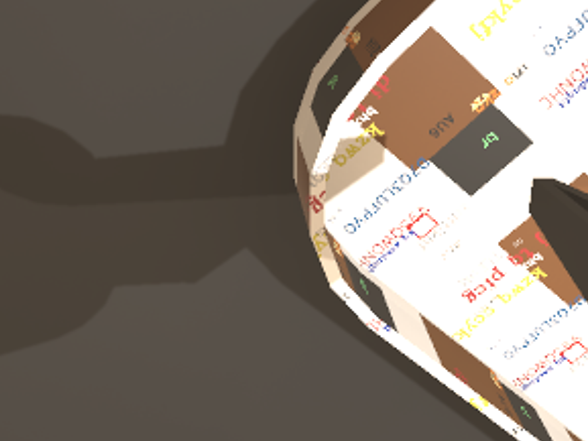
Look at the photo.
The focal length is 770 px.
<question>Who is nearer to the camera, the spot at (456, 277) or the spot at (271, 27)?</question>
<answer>Looks like the spot at (271, 27).</answer>
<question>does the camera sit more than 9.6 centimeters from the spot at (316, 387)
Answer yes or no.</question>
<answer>yes</answer>
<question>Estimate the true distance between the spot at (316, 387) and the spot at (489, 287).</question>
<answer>Just about 4.8 centimeters.</answer>
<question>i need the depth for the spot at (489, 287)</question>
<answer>Somewhere near 18.2 centimeters.</answer>
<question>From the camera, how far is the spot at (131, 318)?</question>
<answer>I'd estimate 17.8 centimeters.</answer>
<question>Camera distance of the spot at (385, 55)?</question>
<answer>Estimated at 12.9 centimeters.</answer>
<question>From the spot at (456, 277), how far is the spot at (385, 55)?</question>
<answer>Around 6.8 centimeters.</answer>
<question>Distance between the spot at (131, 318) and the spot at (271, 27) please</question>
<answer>Around 7.6 centimeters.</answer>
